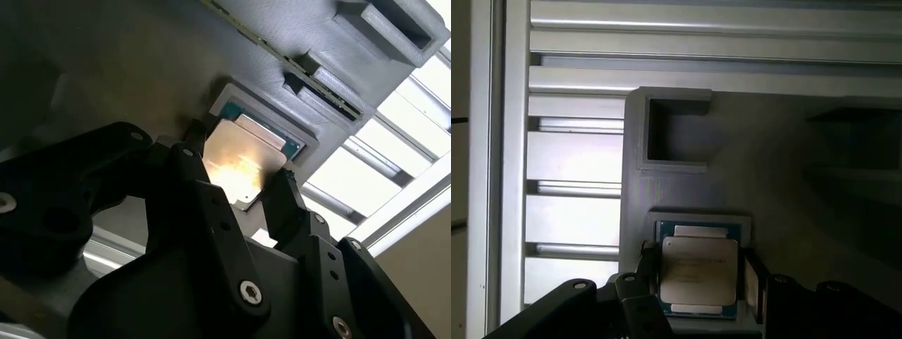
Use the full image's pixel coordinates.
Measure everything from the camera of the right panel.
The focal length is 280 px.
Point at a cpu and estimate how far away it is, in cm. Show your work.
Location: (699, 268)
Edges: (695, 317), (699, 216)
Size in the image = √((699 - 695)² + (317 - 216)²) = 101 px
Physical size ≈ 5.8 cm
Distance = focal length · physical size / size in the image = 280 · 5.8 / 101 = 16.1 cm
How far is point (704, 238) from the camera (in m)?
0.15
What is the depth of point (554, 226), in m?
0.17
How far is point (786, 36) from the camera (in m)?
0.17
